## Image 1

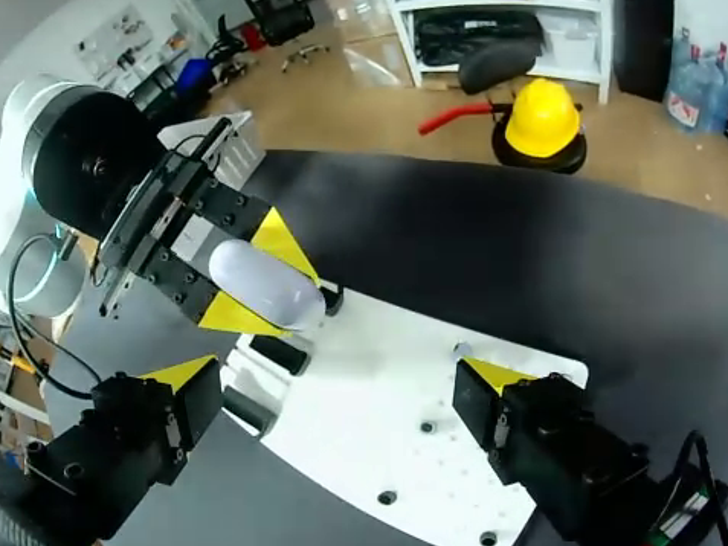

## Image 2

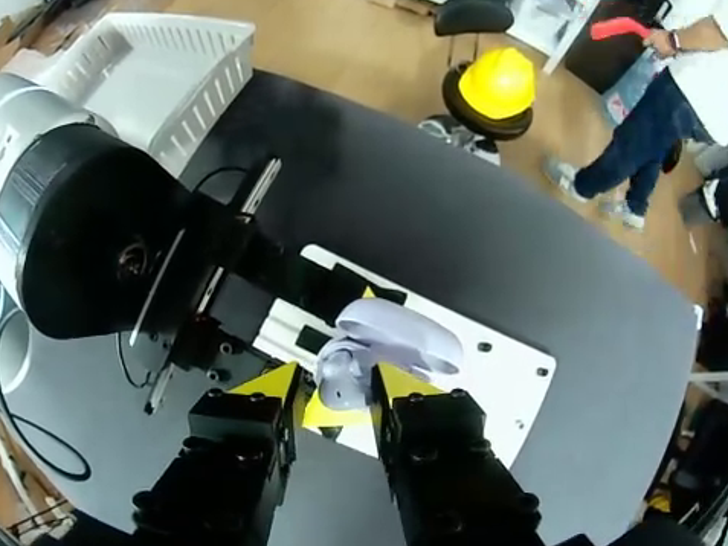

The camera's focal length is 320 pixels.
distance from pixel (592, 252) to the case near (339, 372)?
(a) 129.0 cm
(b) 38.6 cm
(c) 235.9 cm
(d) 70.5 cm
(b) 38.6 cm

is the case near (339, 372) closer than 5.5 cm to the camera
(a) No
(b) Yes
(a) No

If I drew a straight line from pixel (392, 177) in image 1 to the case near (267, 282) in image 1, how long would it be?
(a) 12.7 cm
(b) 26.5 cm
(b) 26.5 cm

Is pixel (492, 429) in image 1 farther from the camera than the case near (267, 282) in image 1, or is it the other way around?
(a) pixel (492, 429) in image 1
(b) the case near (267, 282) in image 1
(b) the case near (267, 282) in image 1

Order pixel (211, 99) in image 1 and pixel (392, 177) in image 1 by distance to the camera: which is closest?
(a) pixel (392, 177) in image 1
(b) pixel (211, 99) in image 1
(a) pixel (392, 177) in image 1

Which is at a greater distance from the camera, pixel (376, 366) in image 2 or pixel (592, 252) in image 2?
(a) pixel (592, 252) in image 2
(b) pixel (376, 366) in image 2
(a) pixel (592, 252) in image 2

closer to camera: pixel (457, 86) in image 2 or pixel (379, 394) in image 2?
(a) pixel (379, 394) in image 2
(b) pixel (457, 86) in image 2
(a) pixel (379, 394) in image 2

